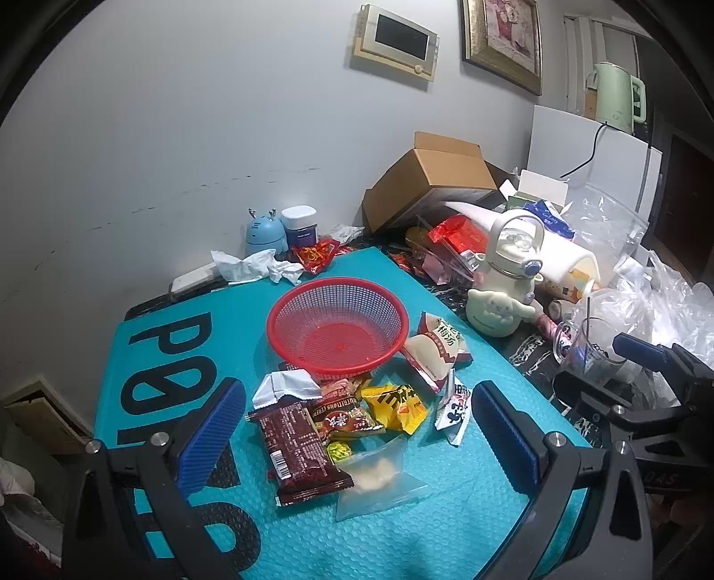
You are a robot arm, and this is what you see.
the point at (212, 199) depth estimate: 47 cm
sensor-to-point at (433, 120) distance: 61 cm
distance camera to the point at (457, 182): 48 cm
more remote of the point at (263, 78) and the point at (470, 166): the point at (470, 166)
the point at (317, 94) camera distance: 45 cm
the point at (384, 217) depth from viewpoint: 60 cm
